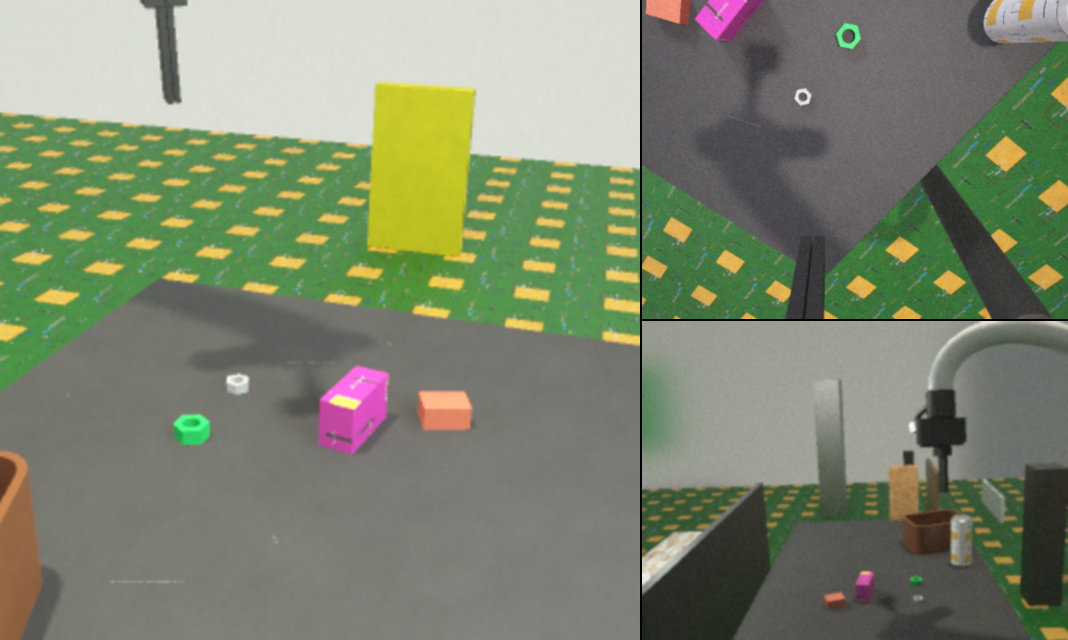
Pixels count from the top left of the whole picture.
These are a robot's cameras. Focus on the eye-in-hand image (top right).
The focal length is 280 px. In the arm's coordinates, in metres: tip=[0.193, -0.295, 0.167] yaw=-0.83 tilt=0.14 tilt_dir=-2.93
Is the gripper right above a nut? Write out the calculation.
Nut: pixel (798, 98)
Spot straight below the gripper: (835, 125)
Offset right in the picture ≈ -0.048 m
Offset up in the picture ≈ 0.037 m
Picture right, in the arm's axes = (cos(yaw), sin(yaw)) = (cos(-0.83), sin(-0.83)) = (0.675, -0.738)
Picture up, in the arm's axes = (-sin(yaw), cos(yaw)) = (0.738, 0.675)
Move = offset right * picture right + offset up * picture up = -0.048 * (0.675, -0.738) + 0.037 * (0.738, 0.675) = (-0.005, 0.060) m
Target = tip + move = (0.193, -0.295) + (-0.005, 0.060) = (0.188, -0.235) m
Distance to move = sqrt((-0.005)^2 + 0.060^2) = 0.060 m
Lined up (within 0.02 m)? 0.060 >= 0.02, so no
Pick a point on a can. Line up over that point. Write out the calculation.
Can: pixel (1046, 20)
Spot straight below the gripper: (835, 125)
Offset right in the picture ≈ 0.175 m
Offset up in the picture ≈ 0.115 m
Picture right, in the arm's axes = (cos(yaw), sin(yaw)) = (cos(-0.83), sin(-0.83)) = (0.675, -0.738)
Picture up, in the arm's axes = (-sin(yaw), cos(yaw)) = (0.738, 0.675)
Move = offset right * picture right + offset up * picture up = 0.175 * (0.675, -0.738) + 0.115 * (0.738, 0.675) = (0.203, -0.052) m
Target = tip + move = (0.193, -0.295) + (0.203, -0.052) = (0.396, -0.347) m
Distance to move = sqrt(0.203^2 + (-0.052)^2) = 0.210 m
Lined up to begin with (within 0.02 m)? 0.210 >= 0.02, so no
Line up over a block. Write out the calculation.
Block: pixel (669, 10)
Spot straight below the gripper: (835, 125)
Offset right in the picture ≈ -0.194 m
Offset up in the picture ≈ 0.146 m
Picture right, in the arm's axes = (cos(yaw), sin(yaw)) = (cos(-0.83), sin(-0.83)) = (0.675, -0.738)
Picture up, in the arm's axes = (-sin(yaw), cos(yaw)) = (0.738, 0.675)
Move = offset right * picture right + offset up * picture up = -0.194 * (0.675, -0.738) + 0.146 * (0.738, 0.675) = (-0.023, 0.242) m
Target = tip + move = (0.193, -0.295) + (-0.023, 0.242) = (0.170, -0.053) m
Distance to move = sqrt((-0.023)^2 + 0.242^2) = 0.243 m
Lined up to begin with (within 0.02 m)? 0.243 >= 0.02, so no
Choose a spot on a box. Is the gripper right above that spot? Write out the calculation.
Box: pixel (726, 17)
Spot straight below the gripper: (835, 125)
Offset right in the picture ≈ -0.116 m
Offset up in the picture ≈ 0.134 m
Picture right, in the arm's axes = (cos(yaw), sin(yaw)) = (cos(-0.83), sin(-0.83)) = (0.675, -0.738)
Picture up, in the arm's axes = (-sin(yaw), cos(yaw)) = (0.738, 0.675)
Move = offset right * picture right + offset up * picture up = -0.116 * (0.675, -0.738) + 0.134 * (0.738, 0.675) = (0.021, 0.176) m
Target = tip + move = (0.193, -0.295) + (0.021, 0.176) = (0.214, -0.119) m
Distance to move = sqrt(0.021^2 + 0.176^2) = 0.177 m
Lined up (within 0.02 m)? 0.177 >= 0.02, so no
